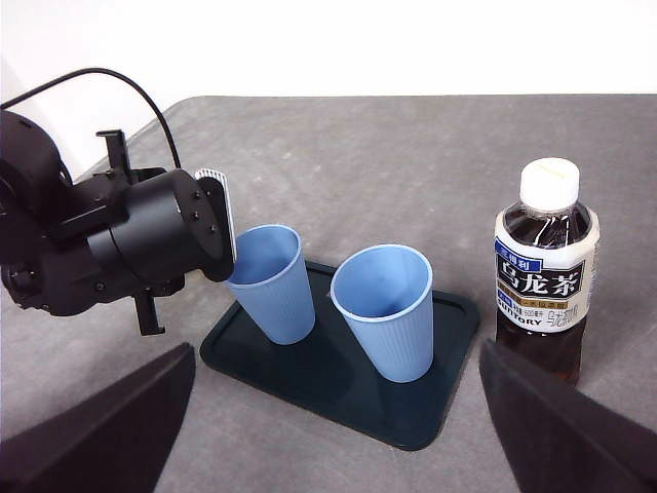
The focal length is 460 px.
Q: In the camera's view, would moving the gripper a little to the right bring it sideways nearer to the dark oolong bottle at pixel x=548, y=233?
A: yes
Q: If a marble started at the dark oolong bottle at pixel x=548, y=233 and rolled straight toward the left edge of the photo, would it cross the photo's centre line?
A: yes
